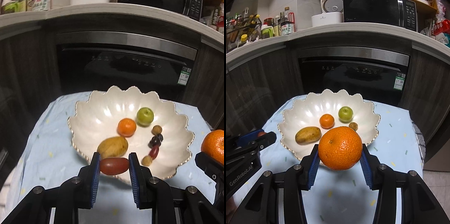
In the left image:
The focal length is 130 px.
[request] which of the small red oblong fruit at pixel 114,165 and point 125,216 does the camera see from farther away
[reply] point 125,216
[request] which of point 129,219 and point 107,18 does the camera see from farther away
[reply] point 107,18
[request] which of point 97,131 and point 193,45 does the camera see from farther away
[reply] point 193,45
